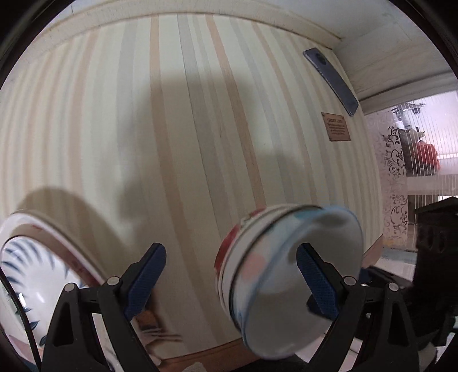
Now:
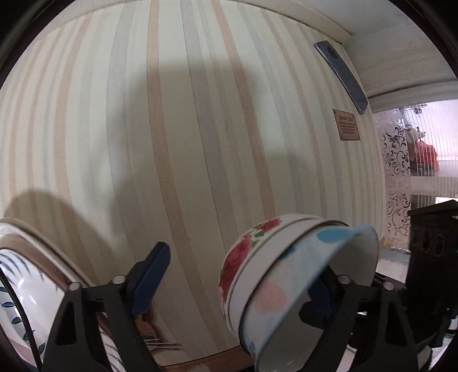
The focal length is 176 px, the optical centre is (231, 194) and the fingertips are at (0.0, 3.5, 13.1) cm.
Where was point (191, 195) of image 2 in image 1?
[190, 191]
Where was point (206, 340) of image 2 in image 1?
[206, 333]
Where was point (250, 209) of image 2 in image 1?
[243, 204]
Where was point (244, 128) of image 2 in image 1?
[236, 133]
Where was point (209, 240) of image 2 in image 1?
[206, 232]
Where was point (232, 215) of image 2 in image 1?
[227, 209]
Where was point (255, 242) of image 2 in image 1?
[243, 226]
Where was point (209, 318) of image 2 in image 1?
[208, 310]
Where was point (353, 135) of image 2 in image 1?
[343, 136]
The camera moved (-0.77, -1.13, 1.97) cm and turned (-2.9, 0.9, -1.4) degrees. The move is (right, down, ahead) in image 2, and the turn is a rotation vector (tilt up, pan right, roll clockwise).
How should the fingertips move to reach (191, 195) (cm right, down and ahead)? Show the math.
In image 1: (190, 191)
Lens distortion: small
With the camera's turn undone = (190, 191) rotated by (2.9, -0.9, 1.4) degrees = (187, 181)
Shift in y = 181 − 195 = -14 px
Pixels from centre = 181 − 194 = -13 px
Depth = (focal length × move down − pixels from centre × move ahead) ÷ shift = (176 × (-1.13) − (-13) × 1.97) ÷ (-14) = (-198.88 − (-25.61)) ÷ (-14) = -173.27 ÷ (-14) = 12.4 cm
Right of the camera = (x − centre x) × depth ÷ focal length = (191 − 231) × 12.4 ÷ 176 = -2.8 cm
Down from the camera = (y − centre y) × depth ÷ focal length = (195 − 194) × 12.4 ÷ 176 = 0.1 cm
From the fingertips = (right, down, depth) − fingertips = (-2.8, 0.1, 12.4) − (0.0, 3.5, 13.1) = (-2.8, -3.4, -0.7) cm
If I closed now, would that point be between the fingertips? no
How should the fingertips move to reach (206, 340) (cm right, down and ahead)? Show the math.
In image 1: (206, 333)
Lens distortion: too large to triangulate
Estimated depth ≈ 14.2 cm
Right of the camera ≈ -2.7 cm
Down from the camera ≈ 16.1 cm
From the fingertips = (right, down, depth) − fingertips = (-2.7, 16.1, 14.2) − (0.0, 3.5, 13.1) = (-2.7, 12.6, 1.1) cm
If I closed now, would that point be between the fingertips? no
